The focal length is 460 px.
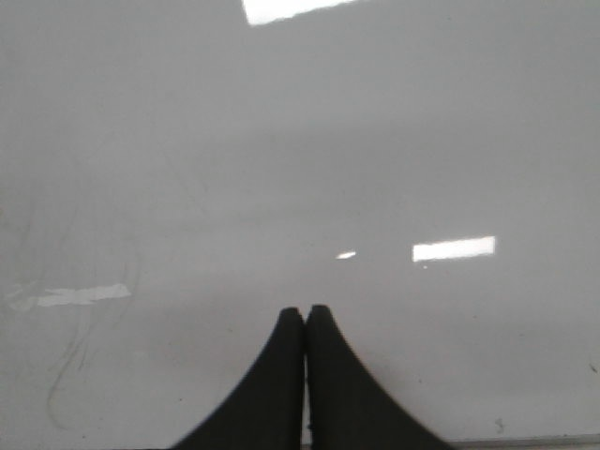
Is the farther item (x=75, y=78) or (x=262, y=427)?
(x=75, y=78)

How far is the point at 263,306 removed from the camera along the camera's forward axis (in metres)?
0.19

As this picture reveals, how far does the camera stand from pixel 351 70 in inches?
7.43

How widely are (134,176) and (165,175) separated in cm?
1.4

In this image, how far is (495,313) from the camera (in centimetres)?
18.1

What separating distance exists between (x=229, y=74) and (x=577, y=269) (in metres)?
0.16

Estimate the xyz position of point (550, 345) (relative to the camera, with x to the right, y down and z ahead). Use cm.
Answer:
(9.5, 5.0, 17.8)

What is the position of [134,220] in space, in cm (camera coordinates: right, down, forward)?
(-7.4, 0.2, 20.2)

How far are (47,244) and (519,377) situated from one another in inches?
8.17

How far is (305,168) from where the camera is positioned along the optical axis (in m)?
0.19

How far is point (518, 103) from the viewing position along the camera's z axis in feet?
0.59

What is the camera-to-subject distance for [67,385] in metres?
0.21

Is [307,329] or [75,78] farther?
[75,78]

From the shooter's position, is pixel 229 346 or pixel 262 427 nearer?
pixel 262 427

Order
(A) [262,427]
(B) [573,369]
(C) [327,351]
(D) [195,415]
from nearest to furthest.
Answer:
1. (A) [262,427]
2. (C) [327,351]
3. (B) [573,369]
4. (D) [195,415]

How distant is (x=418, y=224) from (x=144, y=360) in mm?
131

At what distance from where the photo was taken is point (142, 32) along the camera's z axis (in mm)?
201

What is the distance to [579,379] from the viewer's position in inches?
6.96

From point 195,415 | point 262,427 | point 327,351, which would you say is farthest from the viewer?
point 195,415

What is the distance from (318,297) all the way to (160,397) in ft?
0.27

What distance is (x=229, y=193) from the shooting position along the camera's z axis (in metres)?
0.20

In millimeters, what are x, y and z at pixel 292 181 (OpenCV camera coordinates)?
(-5, -14, 192)

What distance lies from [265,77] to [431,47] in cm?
6.8
